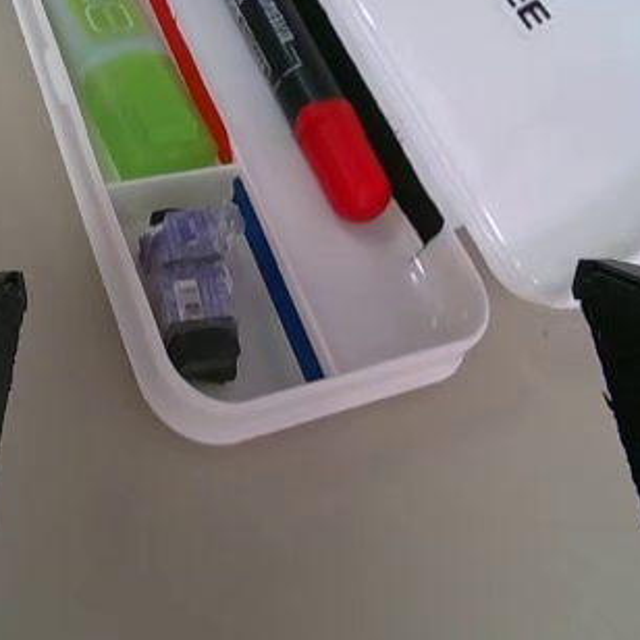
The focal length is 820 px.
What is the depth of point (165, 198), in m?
0.209
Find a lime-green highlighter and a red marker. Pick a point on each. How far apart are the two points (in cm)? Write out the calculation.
Lime-green highlighter: pixel (152, 129), depth ~ 20.9 cm
Red marker: pixel (323, 119), depth ~ 22.6 cm
Gap in the image plane ~ 4.5 cm
Depth gap = 22.6 - 20.9 = 1.7 cm
Straight-line distance = sqrt(gap in the image plane**2 + depth gap**2) = sqrt(4.5**2 + 1.7**2) = 4.8 cm
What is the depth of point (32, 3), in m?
0.229
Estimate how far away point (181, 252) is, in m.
0.194
